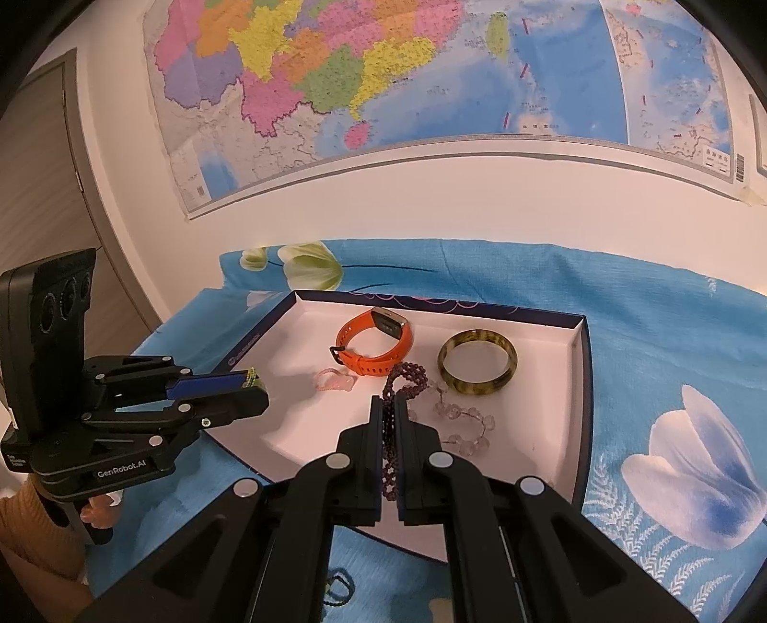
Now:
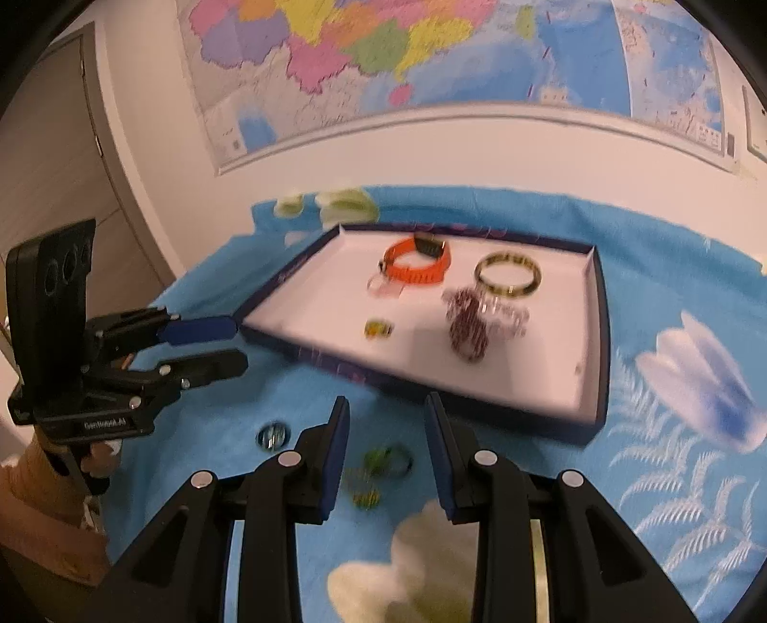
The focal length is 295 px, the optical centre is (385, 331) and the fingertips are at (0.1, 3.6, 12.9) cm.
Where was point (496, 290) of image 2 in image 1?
[460, 385]
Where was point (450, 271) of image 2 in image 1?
[410, 357]
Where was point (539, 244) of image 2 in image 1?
[516, 317]
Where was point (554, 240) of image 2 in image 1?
[535, 312]
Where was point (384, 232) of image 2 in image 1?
[341, 302]
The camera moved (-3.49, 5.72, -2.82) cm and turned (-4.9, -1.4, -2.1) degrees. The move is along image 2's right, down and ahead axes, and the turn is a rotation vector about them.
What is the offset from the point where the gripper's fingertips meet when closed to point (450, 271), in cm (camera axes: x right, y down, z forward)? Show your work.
Same point in image 1: (410, 357)
Lens distortion: small
With the camera's turn undone = (410, 357) rotated by (4.9, 1.4, 2.1) degrees = (417, 333)
Shift in y = 333 - 271 = 62 px
Pixels from centre = 333 - 331 = 2 px
Depth = (focal length · move down - pixels from centre · move ahead) / shift = (295 · 5.72 - 2 · (-2.82)) / 62 = (1687.4 - (-5.64)) / 62 = 1693.04 / 62 = 27.3 cm
Right of the camera ≈ 6.2 cm
Down from the camera ≈ -5.7 cm
From the fingertips = (right, down, depth) - fingertips = (6.2, -5.7, 27.3) - (0.1, 3.6, 12.9) = (6.1, -9.3, 14.4) cm
Between the fingers? no
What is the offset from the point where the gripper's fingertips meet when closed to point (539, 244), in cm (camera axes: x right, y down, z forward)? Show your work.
Same point in image 1: (516, 317)
Lens distortion: too large to triangulate
Estimated depth ≈ 24.4 cm
Right of the camera ≈ 14.7 cm
Down from the camera ≈ -8.3 cm
From the fingertips = (right, down, depth) - fingertips = (14.7, -8.3, 24.4) - (0.1, 3.6, 12.9) = (14.6, -11.9, 11.5) cm
Between the fingers? no
